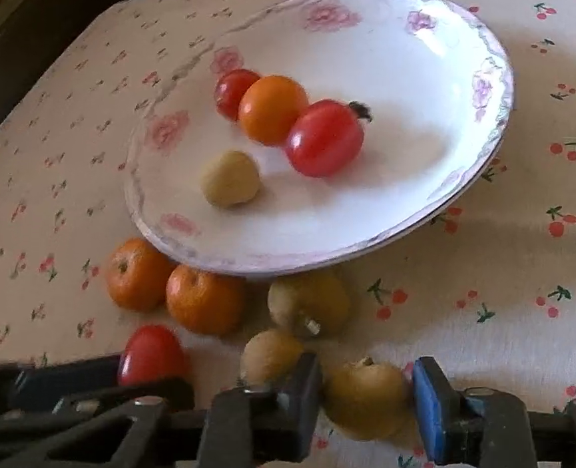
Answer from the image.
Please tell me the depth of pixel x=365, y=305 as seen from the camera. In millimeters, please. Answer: Close to 191 millimeters.
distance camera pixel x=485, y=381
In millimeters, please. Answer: Roughly 159 millimeters from the viewpoint.
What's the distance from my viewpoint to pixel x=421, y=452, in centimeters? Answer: 15.5 centimeters from the camera.
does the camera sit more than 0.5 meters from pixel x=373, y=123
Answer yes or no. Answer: no
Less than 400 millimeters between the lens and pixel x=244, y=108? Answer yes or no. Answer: yes
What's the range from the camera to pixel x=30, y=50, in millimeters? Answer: Maybe 423 millimeters.
